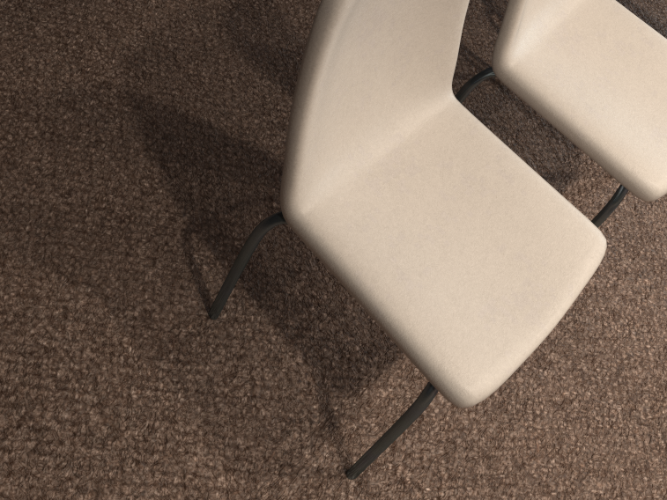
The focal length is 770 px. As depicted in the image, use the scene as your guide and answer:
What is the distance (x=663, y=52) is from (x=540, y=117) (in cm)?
49

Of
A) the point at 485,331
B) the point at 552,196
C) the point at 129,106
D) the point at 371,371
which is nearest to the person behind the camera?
the point at 485,331

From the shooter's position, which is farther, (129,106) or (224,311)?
(129,106)

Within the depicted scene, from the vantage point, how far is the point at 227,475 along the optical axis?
1525mm

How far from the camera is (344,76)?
3.89ft

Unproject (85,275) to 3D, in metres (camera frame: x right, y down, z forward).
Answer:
(-0.50, 0.05, 1.62)

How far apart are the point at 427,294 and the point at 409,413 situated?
190 mm

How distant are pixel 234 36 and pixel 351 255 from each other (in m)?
0.98

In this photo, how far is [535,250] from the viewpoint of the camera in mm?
1352

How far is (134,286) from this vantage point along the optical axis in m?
1.63

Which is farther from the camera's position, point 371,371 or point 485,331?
point 371,371

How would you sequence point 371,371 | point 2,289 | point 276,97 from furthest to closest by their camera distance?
point 276,97
point 371,371
point 2,289

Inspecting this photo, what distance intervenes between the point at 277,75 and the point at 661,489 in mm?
1298

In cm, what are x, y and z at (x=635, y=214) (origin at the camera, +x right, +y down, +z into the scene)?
(82, -9, 207)

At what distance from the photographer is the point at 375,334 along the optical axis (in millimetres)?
1719

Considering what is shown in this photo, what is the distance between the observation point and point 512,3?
4.67ft

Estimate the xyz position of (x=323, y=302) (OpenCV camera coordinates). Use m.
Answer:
(-0.02, 0.11, 1.72)

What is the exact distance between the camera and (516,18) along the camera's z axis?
1443 mm

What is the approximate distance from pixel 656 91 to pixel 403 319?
860mm

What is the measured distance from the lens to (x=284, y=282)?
1718 millimetres

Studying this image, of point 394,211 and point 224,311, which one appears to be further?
point 224,311

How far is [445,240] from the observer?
132cm

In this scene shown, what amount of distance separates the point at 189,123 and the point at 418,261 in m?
0.80
